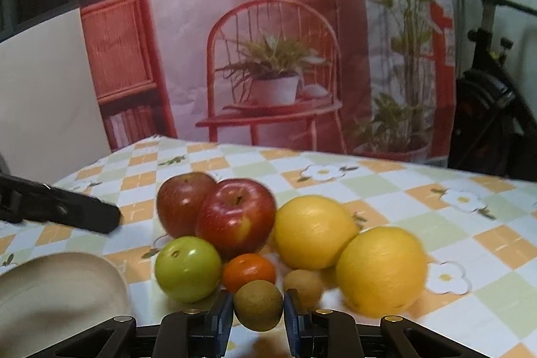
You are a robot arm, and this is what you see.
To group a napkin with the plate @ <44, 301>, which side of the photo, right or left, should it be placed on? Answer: Left
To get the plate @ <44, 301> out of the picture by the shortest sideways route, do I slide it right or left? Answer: Left
